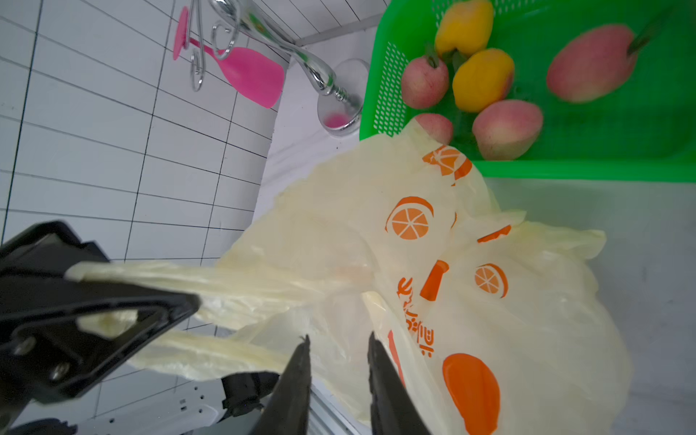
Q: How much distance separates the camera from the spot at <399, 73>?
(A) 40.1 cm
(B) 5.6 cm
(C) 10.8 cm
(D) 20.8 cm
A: (A) 40.1 cm
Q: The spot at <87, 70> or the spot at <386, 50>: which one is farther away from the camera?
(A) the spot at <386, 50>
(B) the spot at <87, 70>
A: (B) the spot at <87, 70>
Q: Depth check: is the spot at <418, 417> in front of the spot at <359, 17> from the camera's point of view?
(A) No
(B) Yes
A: (B) Yes
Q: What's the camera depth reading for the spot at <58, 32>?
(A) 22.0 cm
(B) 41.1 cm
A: (B) 41.1 cm
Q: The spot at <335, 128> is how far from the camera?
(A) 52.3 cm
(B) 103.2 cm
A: (A) 52.3 cm
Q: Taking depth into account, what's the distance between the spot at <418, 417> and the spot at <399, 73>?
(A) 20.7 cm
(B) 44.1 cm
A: (B) 44.1 cm
